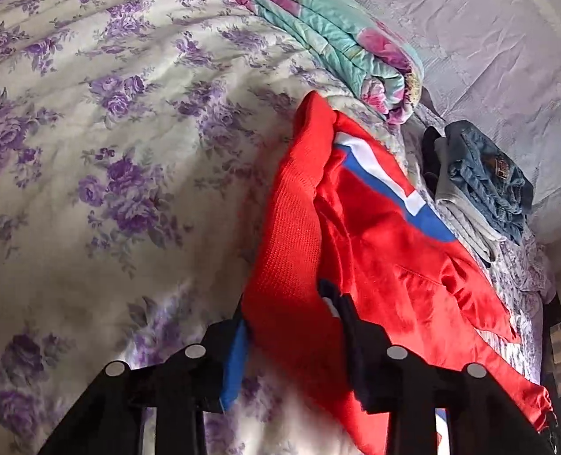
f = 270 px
Locate a folded teal floral quilt and estimate the distance from the camera (inches). Not visible? Then just say 'NOT_FOUND'.
Answer:
333,34, 13.8 inches
Locate the purple-flowered sheet and estimate the distance from the camera (inches). Not visible? Then just say 'NOT_FOUND'.
Answer:
77,122, 4.3 inches
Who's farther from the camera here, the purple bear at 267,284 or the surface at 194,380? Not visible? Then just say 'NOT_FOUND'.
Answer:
NOT_FOUND
The surface at 91,155 is how far from the surface at 496,136? (Unit: inches) Just the number.
Answer:
36.8
From where this photo was taken, how far away is the surface at 161,336? (Unit: inches) Just the number.
Answer:
3.8
